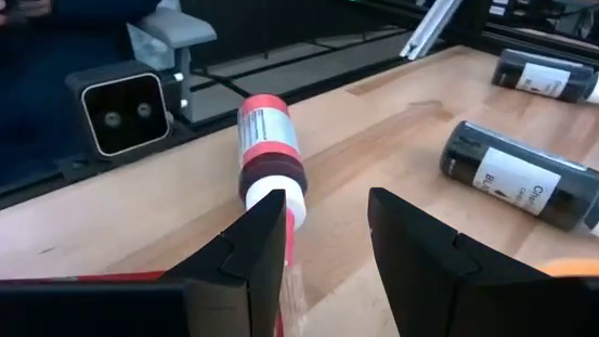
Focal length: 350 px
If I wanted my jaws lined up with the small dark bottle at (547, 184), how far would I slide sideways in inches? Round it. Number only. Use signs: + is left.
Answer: -5
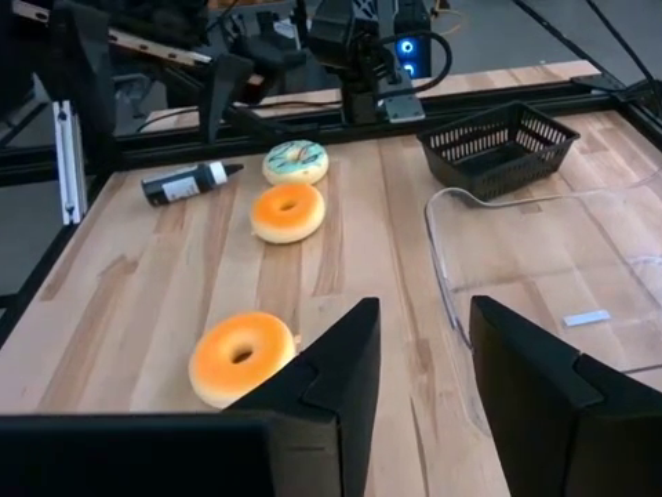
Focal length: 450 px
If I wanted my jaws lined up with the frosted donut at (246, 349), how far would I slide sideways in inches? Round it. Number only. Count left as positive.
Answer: +5
